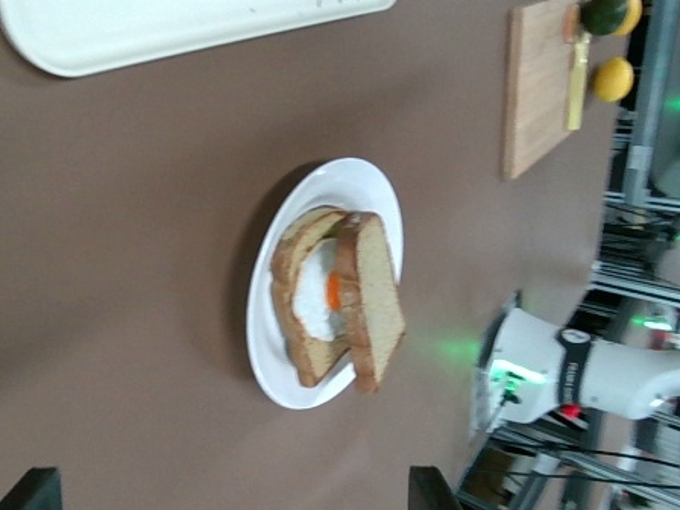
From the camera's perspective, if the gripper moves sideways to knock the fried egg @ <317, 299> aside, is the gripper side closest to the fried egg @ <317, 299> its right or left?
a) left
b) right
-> b
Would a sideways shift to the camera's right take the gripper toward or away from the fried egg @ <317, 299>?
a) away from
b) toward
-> b
